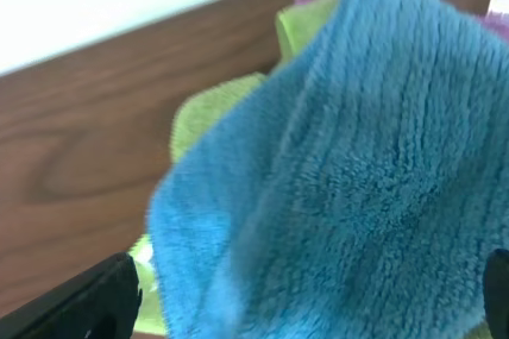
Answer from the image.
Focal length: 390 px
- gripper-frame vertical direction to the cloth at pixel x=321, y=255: down
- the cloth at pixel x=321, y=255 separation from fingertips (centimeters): 4.1
